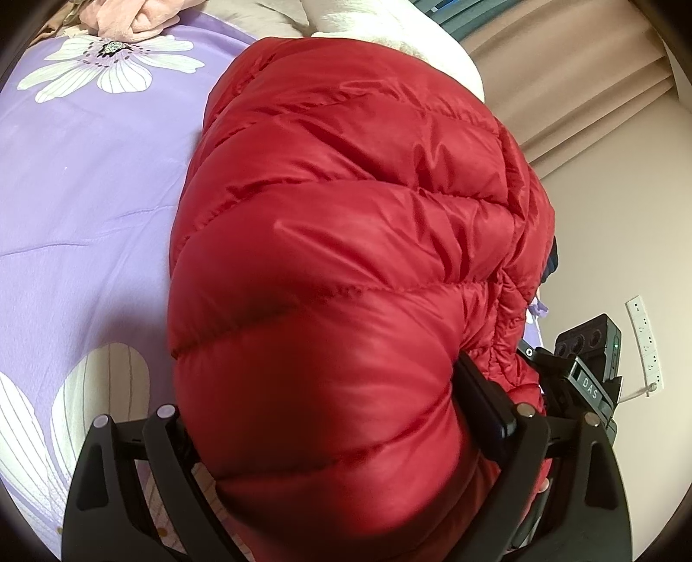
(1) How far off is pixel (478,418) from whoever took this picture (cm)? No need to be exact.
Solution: 7 centimetres from the camera.
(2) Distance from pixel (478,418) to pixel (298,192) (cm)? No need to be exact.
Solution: I get 9 centimetres.
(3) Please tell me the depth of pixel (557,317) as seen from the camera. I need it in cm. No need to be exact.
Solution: It's 96 centimetres away.
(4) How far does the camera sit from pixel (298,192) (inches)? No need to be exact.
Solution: Looks like 2 inches.
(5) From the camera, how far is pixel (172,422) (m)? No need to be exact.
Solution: Roughly 0.06 metres from the viewpoint.
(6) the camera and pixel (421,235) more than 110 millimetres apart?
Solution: Nope
